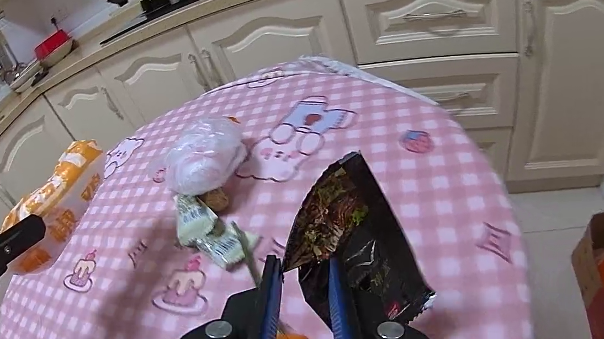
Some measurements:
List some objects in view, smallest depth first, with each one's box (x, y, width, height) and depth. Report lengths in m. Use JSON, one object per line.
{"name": "black plastic snack bag", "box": [283, 152, 152, 174], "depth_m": 0.139}
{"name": "clear plastic bag", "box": [165, 117, 82, 79], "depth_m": 0.280}

